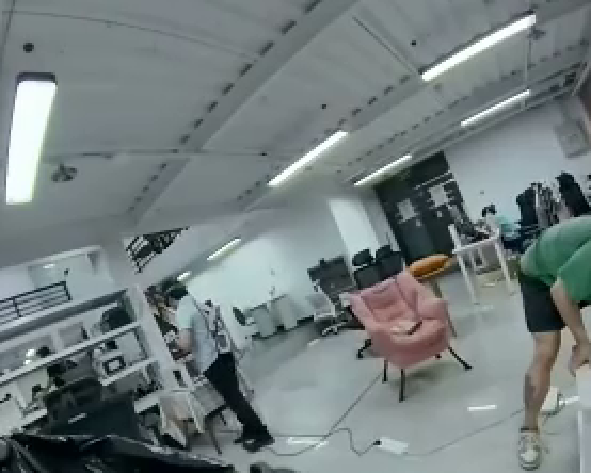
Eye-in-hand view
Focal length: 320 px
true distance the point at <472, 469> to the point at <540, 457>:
0.33 metres
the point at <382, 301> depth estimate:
2.88 metres
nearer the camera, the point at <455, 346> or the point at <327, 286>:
The point at <455, 346>
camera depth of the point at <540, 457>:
1.06 metres
